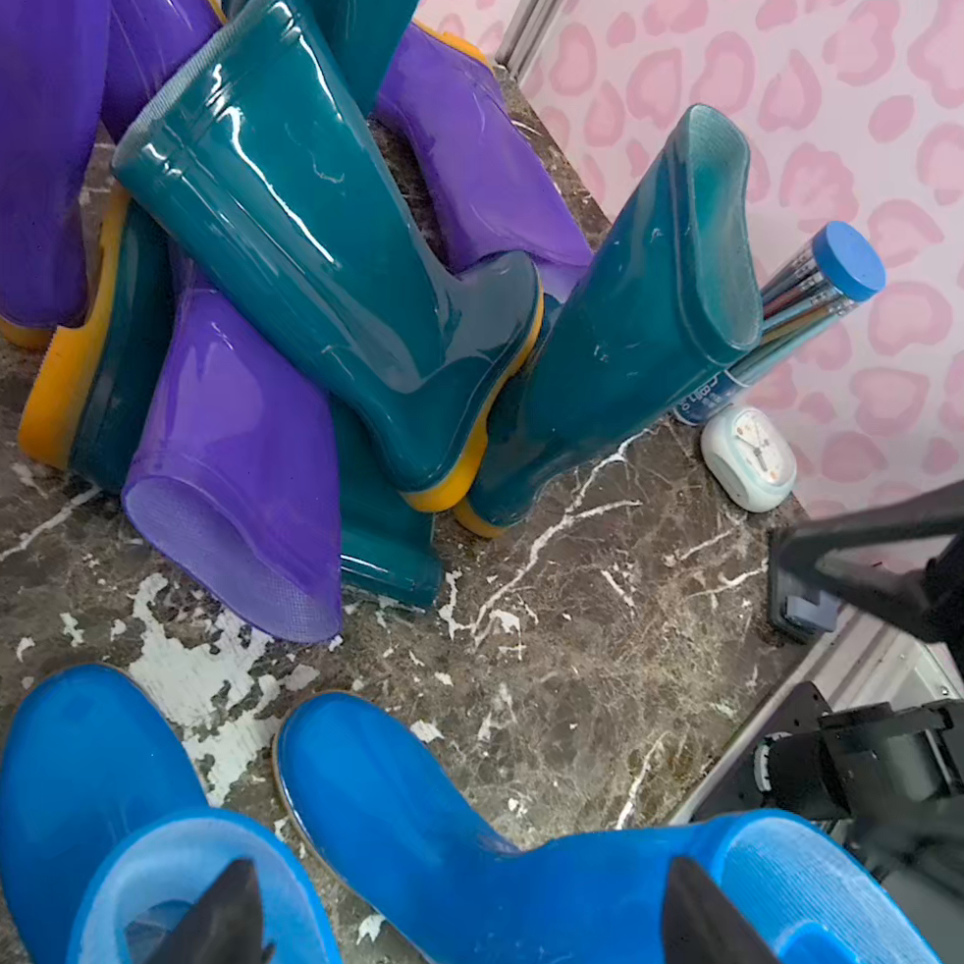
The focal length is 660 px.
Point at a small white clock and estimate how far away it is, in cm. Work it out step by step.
Location: (746, 452)
Opposite edges: (717, 415), (781, 501)
Size in the image = sqrt((781 - 717)^2 + (501 - 415)^2) = 107 px
Actual size ≈ 10.3 cm
Distance from the camera = focal length * actual size / size in the image = 660 * 10.3 / 107 = 63.5 cm
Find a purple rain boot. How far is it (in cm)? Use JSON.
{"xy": [504, 210], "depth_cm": 58.5}
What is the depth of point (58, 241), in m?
0.369
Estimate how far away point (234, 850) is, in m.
0.141
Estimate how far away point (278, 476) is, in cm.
34.2
